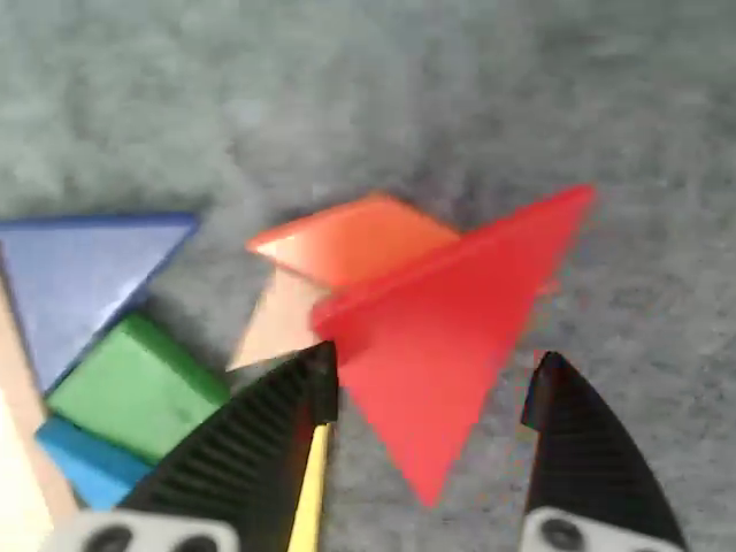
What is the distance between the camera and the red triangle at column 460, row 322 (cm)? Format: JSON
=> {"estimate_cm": 12.9}
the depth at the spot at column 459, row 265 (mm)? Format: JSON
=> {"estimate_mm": 122}
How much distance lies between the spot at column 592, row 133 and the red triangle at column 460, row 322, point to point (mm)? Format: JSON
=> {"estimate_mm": 53}
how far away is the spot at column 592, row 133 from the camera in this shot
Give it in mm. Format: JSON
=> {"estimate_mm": 120}
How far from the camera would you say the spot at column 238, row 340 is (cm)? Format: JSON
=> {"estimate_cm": 14.3}
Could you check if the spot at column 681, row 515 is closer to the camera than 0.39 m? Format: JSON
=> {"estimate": true}
